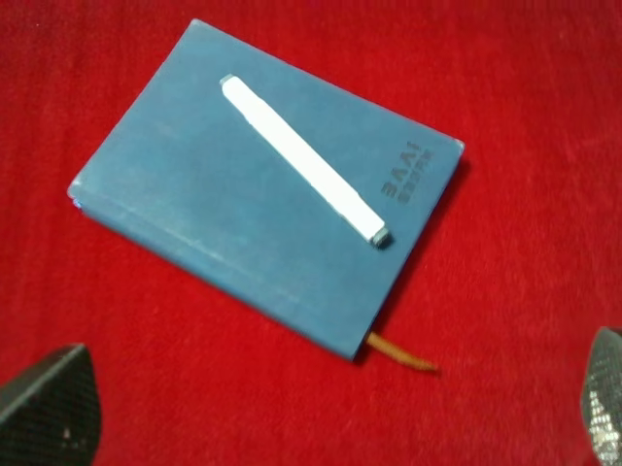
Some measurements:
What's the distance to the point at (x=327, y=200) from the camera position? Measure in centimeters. 37.0 cm, roughly.
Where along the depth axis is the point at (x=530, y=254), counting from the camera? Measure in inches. Estimated at 14.7 in.
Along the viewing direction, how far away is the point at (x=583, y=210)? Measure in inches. 15.1 in or so.
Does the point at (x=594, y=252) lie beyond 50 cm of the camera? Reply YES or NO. NO
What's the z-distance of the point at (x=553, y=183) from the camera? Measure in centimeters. It's 39.0 cm away.
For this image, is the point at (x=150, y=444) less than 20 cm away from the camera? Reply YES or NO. NO
